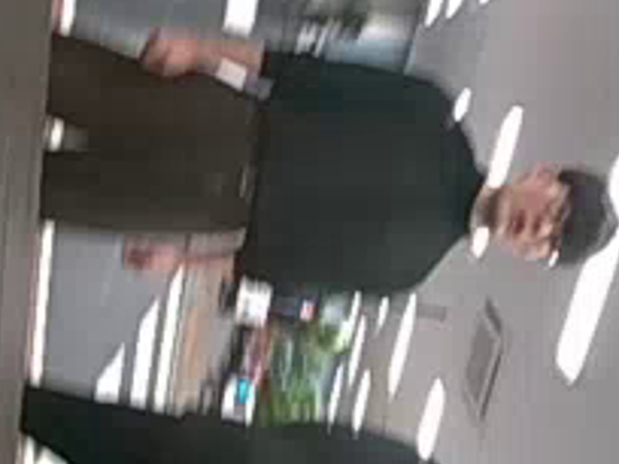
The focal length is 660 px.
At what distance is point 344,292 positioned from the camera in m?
1.470

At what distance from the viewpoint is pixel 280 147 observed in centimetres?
136.1

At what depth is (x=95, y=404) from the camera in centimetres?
143.6

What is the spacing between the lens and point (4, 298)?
0.755m

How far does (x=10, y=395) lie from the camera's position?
82.9 centimetres

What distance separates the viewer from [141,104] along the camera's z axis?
1.285 m

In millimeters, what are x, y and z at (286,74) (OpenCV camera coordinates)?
(-51, -326, 1359)

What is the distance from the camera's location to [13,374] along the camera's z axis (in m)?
0.824

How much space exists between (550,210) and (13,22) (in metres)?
1.035

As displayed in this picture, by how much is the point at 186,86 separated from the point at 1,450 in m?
0.770

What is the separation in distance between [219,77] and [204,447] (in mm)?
780

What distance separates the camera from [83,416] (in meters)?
1.405

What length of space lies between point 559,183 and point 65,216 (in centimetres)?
98.8

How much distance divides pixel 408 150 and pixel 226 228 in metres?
0.403

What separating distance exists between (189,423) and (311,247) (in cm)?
47.1

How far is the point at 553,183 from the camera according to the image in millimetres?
1354

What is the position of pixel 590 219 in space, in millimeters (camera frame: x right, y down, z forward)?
(518, -24, 1322)

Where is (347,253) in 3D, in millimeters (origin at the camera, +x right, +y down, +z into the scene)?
(73, 44, 1419)
